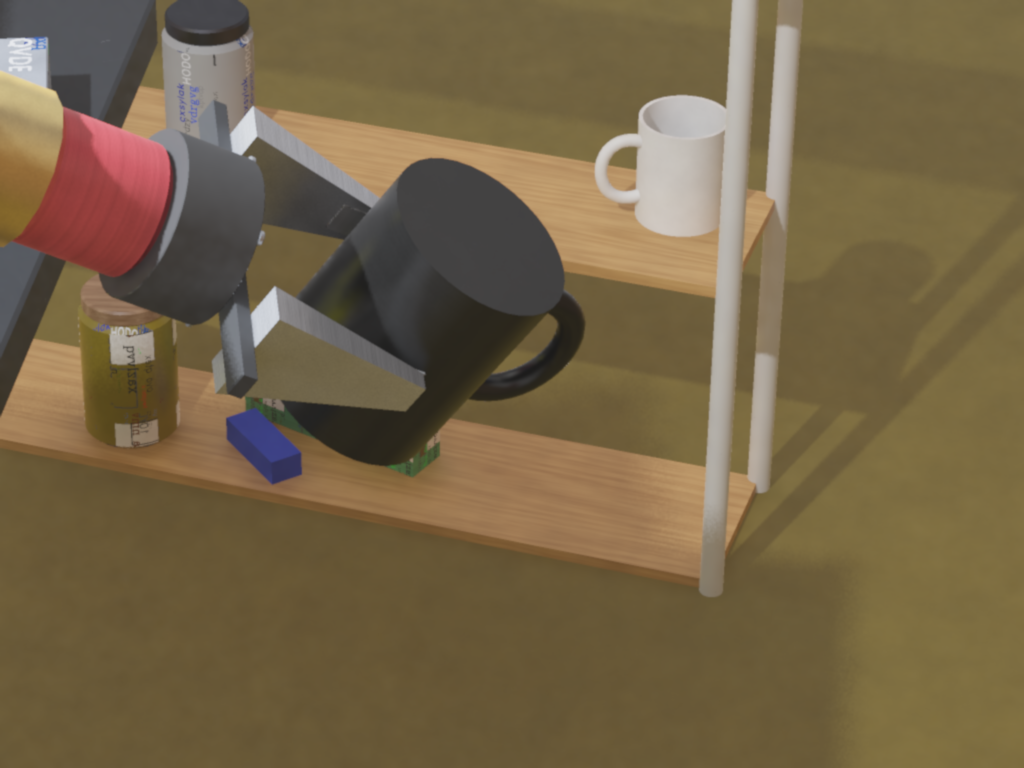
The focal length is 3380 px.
Compare the depth of the mug at (441, 304) and the spot at pixel (487, 544); which is closer to the camera?

mug at (441, 304)

Compare the depth of the spot at pixel (28, 45) and the spot at pixel (447, 36); which is closer to the camera?

spot at pixel (28, 45)

Compare the depth of the spot at pixel (252, 295) and the spot at pixel (15, 187); which is closer to the camera?

spot at pixel (15, 187)

Compare the depth of the spot at pixel (822, 233) and the spot at pixel (423, 365); which is closer to the camera?

spot at pixel (423, 365)

Could you tell me how far apart the mug at (441, 304) and the spot at pixel (252, 295) really are? Answer in m.

2.11

how far the spot at pixel (447, 36) from the spot at pixel (423, 365)
Answer in m.

2.56

Between the spot at pixel (28, 45) and the spot at pixel (487, 544), what's the distance? Answer in m.

1.26

